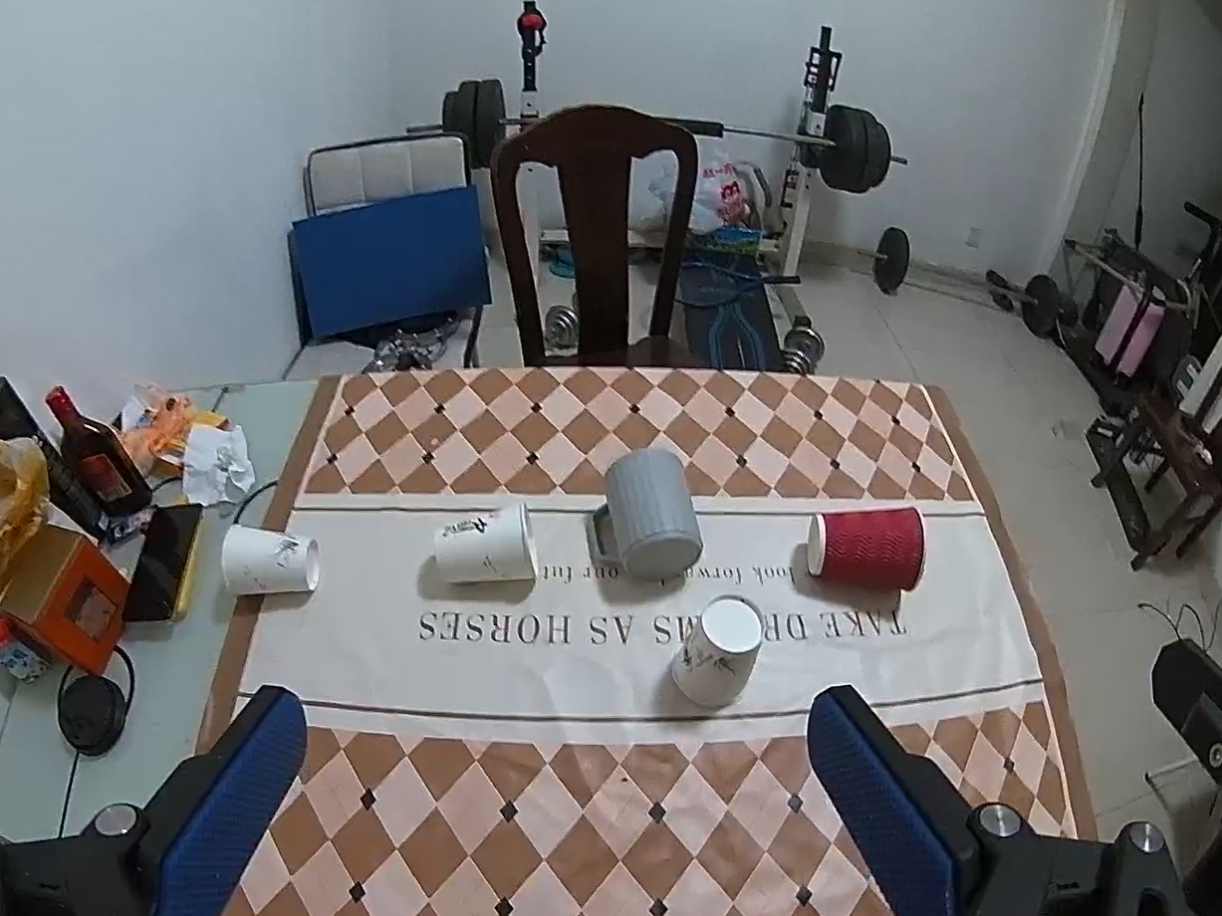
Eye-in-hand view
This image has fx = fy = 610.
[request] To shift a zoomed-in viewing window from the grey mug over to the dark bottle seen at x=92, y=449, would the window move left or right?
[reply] Left.
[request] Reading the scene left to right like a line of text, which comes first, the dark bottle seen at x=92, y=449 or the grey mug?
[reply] The dark bottle.
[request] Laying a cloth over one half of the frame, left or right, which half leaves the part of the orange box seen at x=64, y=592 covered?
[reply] Left.
